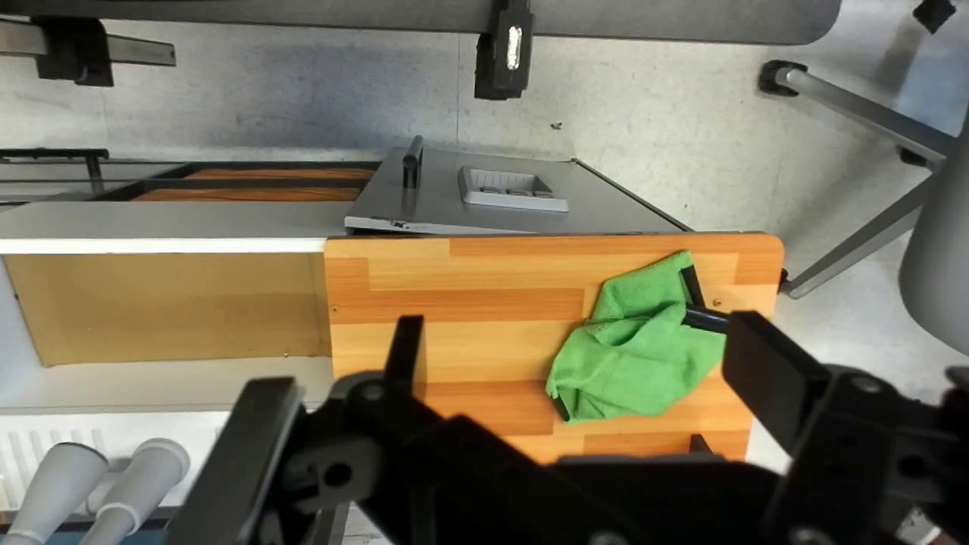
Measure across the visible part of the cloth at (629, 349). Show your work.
Physical size ≈ 13.5 cm
Edges: (546, 384), (686, 325)
Size in the image = √((686 - 546)² + (384 - 325)²) = 152 px
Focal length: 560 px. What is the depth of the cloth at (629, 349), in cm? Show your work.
Distance from the camera = focal length × physical size / size in the image = 560 × 13.5 / 152 = 49.7 cm
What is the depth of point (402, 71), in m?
0.97
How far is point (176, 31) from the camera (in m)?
0.92
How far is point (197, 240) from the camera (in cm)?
48.1
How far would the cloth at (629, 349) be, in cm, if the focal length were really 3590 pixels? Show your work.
Distance from the camera = focal length × physical size / size in the image = 3590 × 13.5 / 152 = 318.8 cm
